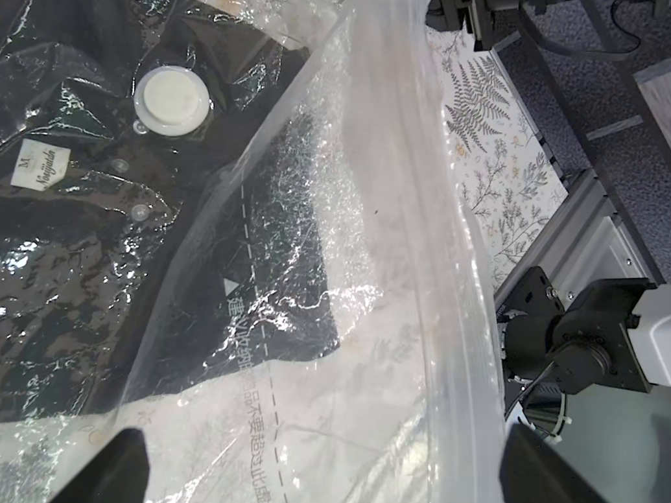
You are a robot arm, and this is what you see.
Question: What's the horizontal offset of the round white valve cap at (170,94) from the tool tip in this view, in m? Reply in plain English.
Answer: Relative to the jaws, the side-to-side position of the round white valve cap at (170,94) is 0.112 m left.

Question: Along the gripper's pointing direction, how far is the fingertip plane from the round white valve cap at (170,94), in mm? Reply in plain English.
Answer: The remaining forward travel before the fingers are even with the round white valve cap at (170,94) is 271 mm.

